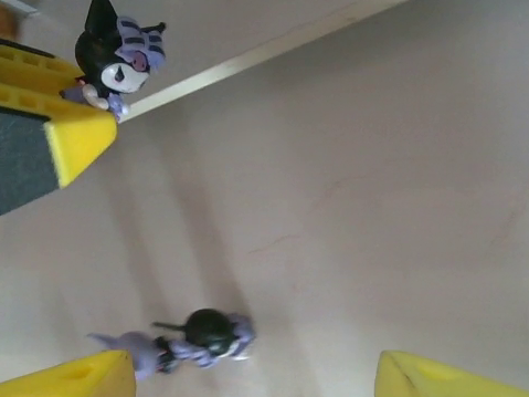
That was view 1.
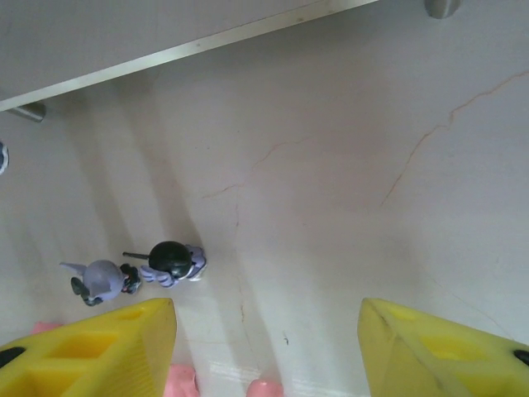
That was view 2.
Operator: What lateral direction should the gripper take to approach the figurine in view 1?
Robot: left
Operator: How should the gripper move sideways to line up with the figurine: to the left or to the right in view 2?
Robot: left
